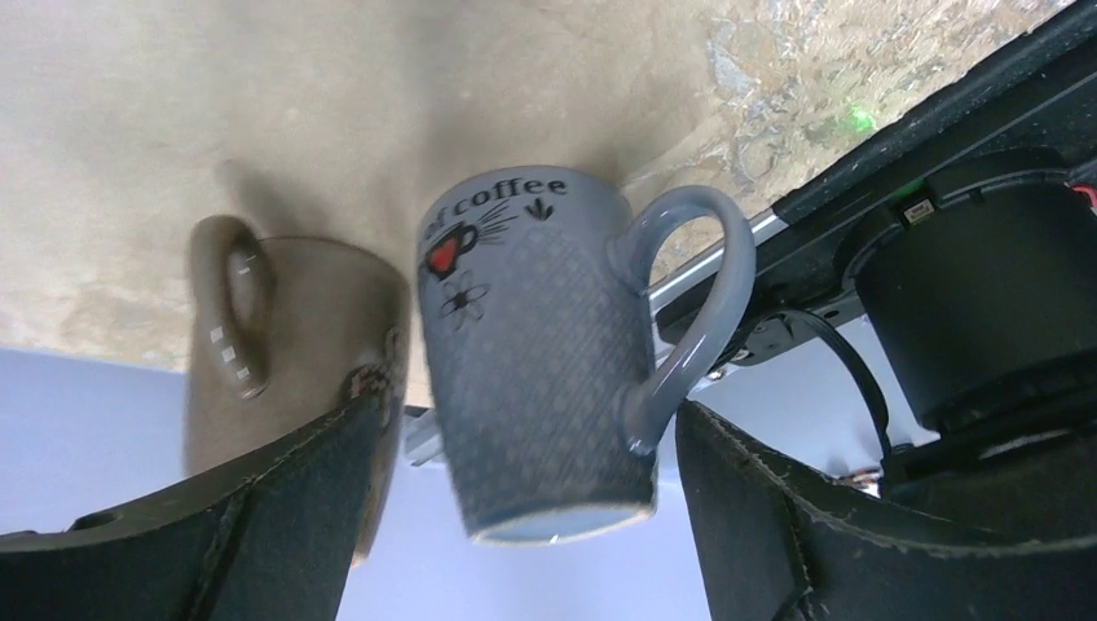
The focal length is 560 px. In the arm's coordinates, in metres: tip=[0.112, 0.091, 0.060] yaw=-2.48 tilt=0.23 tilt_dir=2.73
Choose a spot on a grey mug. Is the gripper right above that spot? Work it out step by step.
Grey mug: pixel (537, 375)
Where the gripper would land: (527, 406)
Offset right in the image: about 0.003 m
Offset up in the image: about 0.025 m
Image right, in the arm's axes = (cos(yaw), sin(yaw)) = (cos(-2.48), sin(-2.48)) = (-0.789, -0.614)
Image up, in the arm's axes = (-sin(yaw), cos(yaw)) = (0.614, -0.789)
Move = offset right * image right + offset up * image up = 0.003 * (-0.789, -0.614) + 0.025 * (0.614, -0.789) = (0.013, -0.022) m
Goal = tip + move = (0.112, 0.091) + (0.013, -0.022) = (0.125, 0.069) m
Length of the move = sqrt(0.013^2 + (-0.022)^2) = 0.026 m
Lined up (within 0.02 m)? 0.026 >= 0.02, so no
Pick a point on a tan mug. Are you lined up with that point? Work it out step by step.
Tan mug: pixel (291, 351)
Where the gripper would land: (527, 406)
Offset right in the image: about -0.060 m
Offset up in the image: about 0.009 m
Image right, in the arm's axes = (cos(yaw), sin(yaw)) = (cos(-2.48), sin(-2.48)) = (-0.789, -0.614)
Image up, in the arm's axes = (-sin(yaw), cos(yaw)) = (0.614, -0.789)
Move = offset right * image right + offset up * image up = -0.060 * (-0.789, -0.614) + 0.009 * (0.614, -0.789) = (0.053, 0.030) m
Goal = tip + move = (0.112, 0.091) + (0.053, 0.030) = (0.165, 0.121) m
Length of the move = sqrt(0.053^2 + 0.030^2) = 0.061 m
Lined up (within 0.02 m)? 0.061 >= 0.02, so no
